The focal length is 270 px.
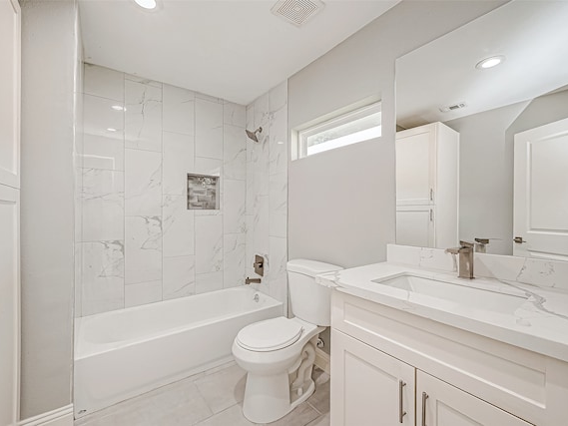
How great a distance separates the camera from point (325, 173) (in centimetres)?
204

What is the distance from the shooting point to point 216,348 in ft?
6.83

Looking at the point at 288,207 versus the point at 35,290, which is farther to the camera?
the point at 288,207

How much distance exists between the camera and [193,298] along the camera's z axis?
104 inches

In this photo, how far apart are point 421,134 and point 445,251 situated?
0.65 meters

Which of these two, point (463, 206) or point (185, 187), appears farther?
point (185, 187)

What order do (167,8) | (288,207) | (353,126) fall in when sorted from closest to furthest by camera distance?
(167,8) < (353,126) < (288,207)

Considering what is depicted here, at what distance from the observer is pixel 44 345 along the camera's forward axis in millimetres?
1367

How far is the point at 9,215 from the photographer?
3.75ft

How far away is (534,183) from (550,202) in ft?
0.30

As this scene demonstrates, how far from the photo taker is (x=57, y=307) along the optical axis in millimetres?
1393

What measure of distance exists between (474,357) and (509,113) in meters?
1.03

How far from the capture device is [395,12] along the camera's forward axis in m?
1.57

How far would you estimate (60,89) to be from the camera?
1.41 metres

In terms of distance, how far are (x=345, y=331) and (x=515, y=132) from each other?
1121mm

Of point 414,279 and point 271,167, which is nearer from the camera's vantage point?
point 414,279

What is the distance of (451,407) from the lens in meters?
0.80

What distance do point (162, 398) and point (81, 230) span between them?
1418mm

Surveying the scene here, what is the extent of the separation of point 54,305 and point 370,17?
96.9 inches

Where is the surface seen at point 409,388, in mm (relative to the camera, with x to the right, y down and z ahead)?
(427, 597, 901)

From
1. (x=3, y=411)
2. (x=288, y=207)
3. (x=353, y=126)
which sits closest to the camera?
(x=3, y=411)

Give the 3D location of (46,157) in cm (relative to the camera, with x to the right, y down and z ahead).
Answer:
(-124, -29, 138)

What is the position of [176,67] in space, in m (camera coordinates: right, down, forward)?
(-0.91, -1.23, 2.25)
